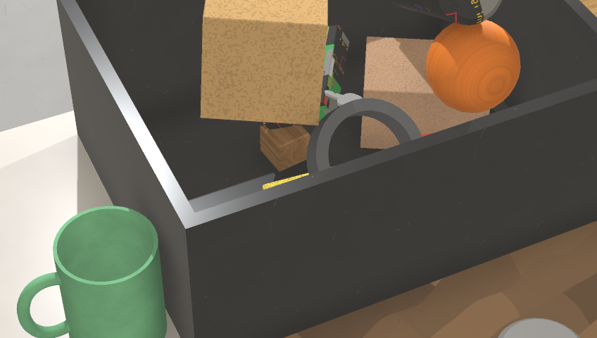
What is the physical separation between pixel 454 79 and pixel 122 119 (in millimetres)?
283

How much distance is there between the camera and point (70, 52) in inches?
44.42

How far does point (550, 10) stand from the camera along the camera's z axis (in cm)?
112.9

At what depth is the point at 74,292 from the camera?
982mm

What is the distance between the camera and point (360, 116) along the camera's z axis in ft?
4.083

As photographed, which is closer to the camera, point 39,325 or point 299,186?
point 299,186

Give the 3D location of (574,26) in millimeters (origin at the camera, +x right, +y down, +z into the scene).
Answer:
(234, -121, 1102)

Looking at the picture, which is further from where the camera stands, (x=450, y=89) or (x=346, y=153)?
(x=346, y=153)

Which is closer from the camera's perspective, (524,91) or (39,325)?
(39,325)

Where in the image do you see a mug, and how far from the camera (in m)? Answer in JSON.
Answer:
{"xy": [103, 258], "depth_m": 1.060}

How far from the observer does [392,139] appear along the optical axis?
1203 millimetres

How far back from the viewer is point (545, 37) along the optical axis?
3.774ft

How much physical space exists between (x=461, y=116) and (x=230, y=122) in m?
0.221

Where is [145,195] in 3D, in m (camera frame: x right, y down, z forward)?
(-0.120, 0.021, 1.016)

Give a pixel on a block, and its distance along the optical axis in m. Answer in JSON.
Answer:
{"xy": [284, 145], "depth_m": 1.171}

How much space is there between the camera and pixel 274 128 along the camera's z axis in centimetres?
117.9

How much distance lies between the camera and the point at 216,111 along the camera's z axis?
3.463ft

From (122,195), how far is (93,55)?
0.130 meters

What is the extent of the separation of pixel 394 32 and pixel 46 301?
1.486 feet
